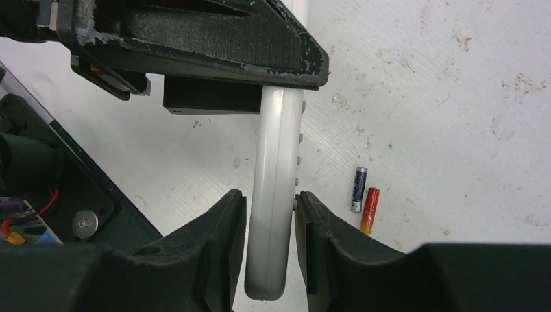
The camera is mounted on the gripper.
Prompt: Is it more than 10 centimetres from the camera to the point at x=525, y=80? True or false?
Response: True.

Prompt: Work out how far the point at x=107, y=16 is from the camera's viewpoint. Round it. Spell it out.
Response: Nine centimetres.

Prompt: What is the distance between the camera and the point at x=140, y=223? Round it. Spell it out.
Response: Thirty-one centimetres.

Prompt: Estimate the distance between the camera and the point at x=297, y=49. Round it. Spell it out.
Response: Eleven centimetres.

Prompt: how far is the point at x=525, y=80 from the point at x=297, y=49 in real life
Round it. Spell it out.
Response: Twenty-nine centimetres.

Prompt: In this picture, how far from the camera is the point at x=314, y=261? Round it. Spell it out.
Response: Ten centimetres.

